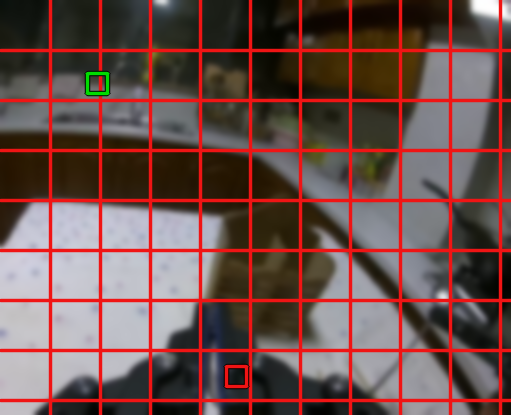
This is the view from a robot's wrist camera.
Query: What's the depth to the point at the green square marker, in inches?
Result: 53.4 inches
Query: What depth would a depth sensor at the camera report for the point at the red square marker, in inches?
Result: 2.7 inches
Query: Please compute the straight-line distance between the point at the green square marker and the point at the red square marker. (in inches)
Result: 71.8 inches
